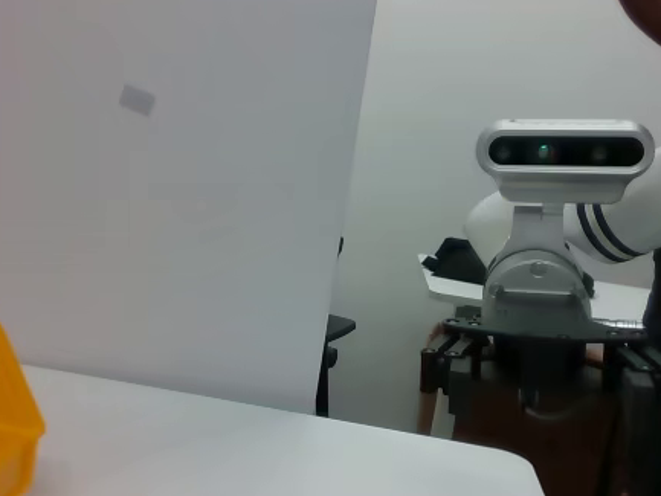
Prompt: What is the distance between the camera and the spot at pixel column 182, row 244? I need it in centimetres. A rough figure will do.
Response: About 87 centimetres from the camera.

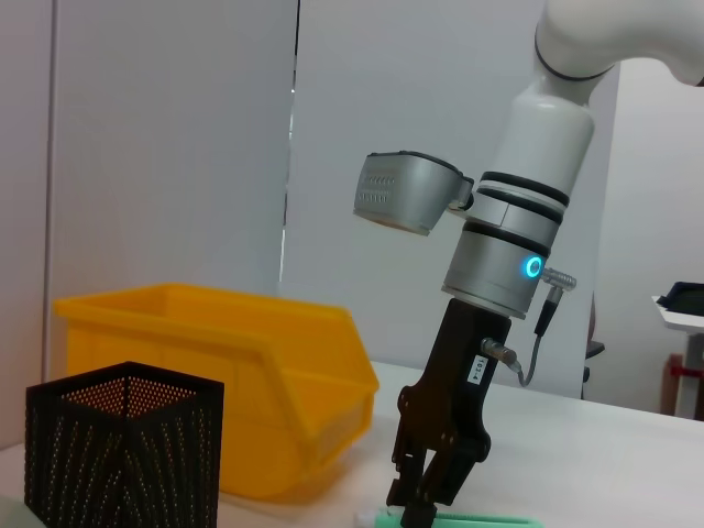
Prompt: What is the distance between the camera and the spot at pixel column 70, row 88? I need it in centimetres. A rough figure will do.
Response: About 55 centimetres from the camera.

